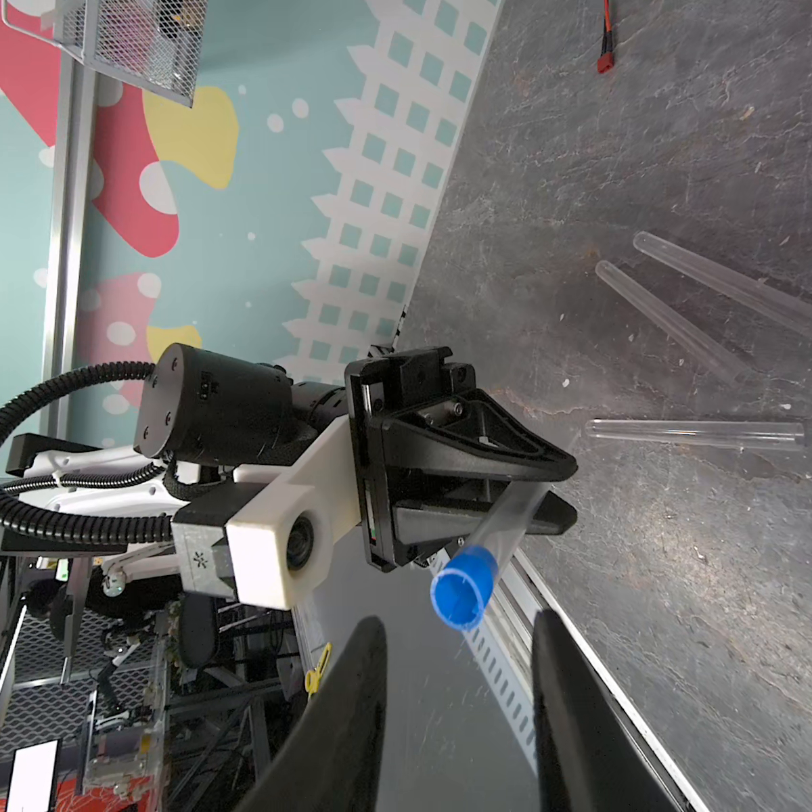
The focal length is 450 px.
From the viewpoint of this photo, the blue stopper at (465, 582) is 13.0 cm away.
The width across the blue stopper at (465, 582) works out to 1.6 cm.
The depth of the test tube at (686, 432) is 31.3 cm.
